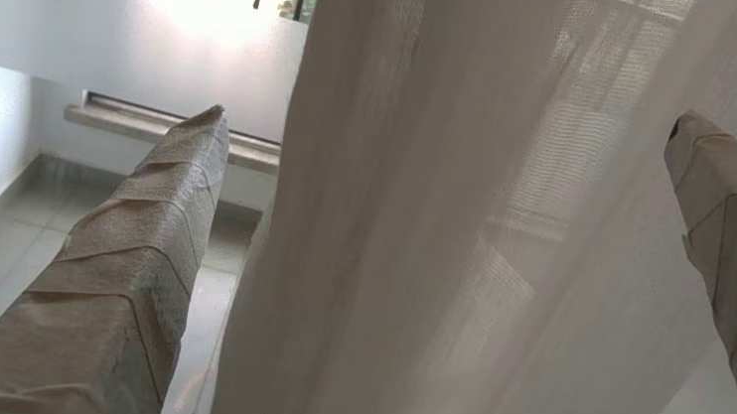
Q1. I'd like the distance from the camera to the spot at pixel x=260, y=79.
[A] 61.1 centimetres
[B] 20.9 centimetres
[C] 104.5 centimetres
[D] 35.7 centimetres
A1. [D] 35.7 centimetres

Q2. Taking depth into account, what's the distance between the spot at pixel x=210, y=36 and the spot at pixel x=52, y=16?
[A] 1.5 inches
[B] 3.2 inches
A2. [B] 3.2 inches

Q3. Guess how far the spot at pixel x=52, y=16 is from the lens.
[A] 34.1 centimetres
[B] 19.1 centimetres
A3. [A] 34.1 centimetres

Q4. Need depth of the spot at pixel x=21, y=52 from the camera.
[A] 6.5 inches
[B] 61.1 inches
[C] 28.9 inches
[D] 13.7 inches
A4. [D] 13.7 inches

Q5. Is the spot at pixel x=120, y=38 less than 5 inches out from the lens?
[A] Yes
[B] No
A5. [B] No

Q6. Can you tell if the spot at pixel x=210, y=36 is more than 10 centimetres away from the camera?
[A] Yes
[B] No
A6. [A] Yes

